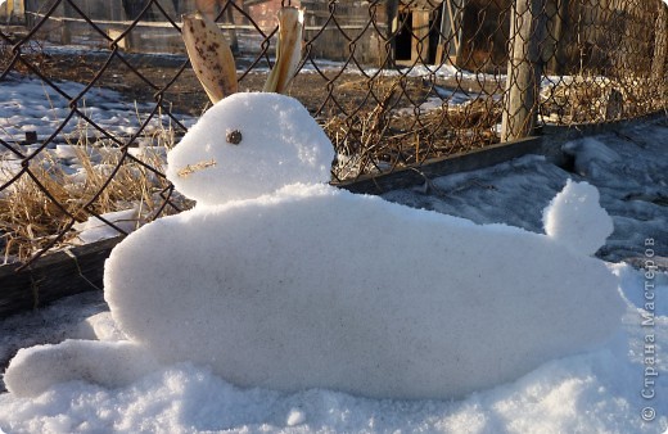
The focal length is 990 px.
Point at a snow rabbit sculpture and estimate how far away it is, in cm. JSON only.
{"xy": [334, 279], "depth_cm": 105.1}
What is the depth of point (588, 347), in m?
1.077
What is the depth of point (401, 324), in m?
1.065
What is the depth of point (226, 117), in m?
1.065
